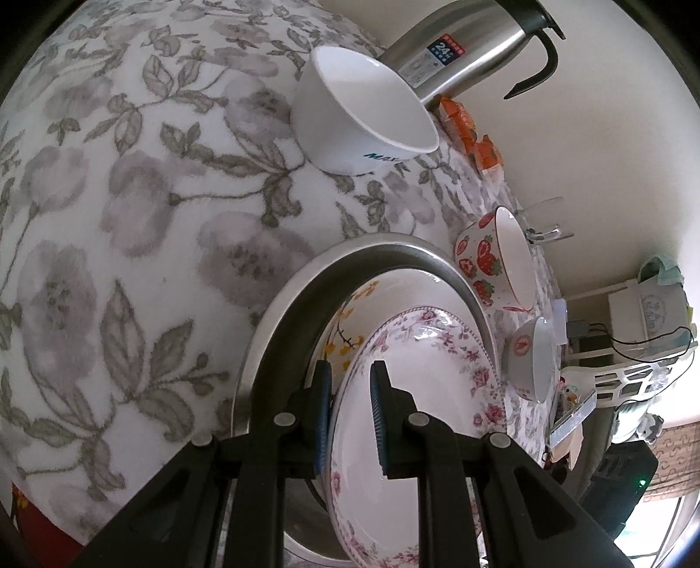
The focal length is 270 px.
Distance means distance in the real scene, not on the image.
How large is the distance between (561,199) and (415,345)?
442 mm

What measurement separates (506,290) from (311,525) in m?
0.240

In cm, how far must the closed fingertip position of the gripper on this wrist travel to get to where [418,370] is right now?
7.1

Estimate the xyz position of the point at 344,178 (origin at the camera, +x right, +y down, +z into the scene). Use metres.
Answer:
(-0.004, -0.096, 0.196)

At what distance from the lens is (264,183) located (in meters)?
0.155

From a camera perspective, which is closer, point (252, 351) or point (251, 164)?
point (252, 351)

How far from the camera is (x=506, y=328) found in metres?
0.320

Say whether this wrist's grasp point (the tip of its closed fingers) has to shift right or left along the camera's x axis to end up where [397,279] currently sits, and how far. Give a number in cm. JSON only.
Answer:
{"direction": "right", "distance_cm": 3.0}

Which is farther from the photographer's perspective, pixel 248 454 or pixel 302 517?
pixel 302 517

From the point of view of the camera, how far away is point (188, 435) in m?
0.107

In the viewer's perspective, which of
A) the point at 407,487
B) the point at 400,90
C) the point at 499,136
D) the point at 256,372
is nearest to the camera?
the point at 256,372

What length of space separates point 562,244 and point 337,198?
0.682 m

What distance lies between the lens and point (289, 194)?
0.164m

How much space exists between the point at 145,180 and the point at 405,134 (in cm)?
19.6

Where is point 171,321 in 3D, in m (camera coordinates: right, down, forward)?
(-0.089, 0.010, 0.113)

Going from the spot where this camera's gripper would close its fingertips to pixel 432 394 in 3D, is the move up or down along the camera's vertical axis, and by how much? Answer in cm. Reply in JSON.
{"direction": "down", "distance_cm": 3.5}

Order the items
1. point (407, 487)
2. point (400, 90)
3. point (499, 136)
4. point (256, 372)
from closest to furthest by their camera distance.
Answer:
1. point (256, 372)
2. point (407, 487)
3. point (400, 90)
4. point (499, 136)

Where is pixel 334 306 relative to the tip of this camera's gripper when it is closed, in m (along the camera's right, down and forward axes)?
(-0.007, -0.032, 0.000)

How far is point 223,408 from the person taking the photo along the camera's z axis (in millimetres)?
121

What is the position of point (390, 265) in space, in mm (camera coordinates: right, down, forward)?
(25, -21, 159)

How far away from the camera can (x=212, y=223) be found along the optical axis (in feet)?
0.435

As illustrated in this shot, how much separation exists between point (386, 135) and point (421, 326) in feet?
0.548

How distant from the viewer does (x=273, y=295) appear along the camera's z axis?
0.149 meters

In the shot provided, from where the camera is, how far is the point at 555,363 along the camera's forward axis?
19.59 inches

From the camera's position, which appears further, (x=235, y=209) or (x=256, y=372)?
(x=235, y=209)

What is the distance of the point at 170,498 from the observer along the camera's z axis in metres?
0.044

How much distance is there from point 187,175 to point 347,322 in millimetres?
128
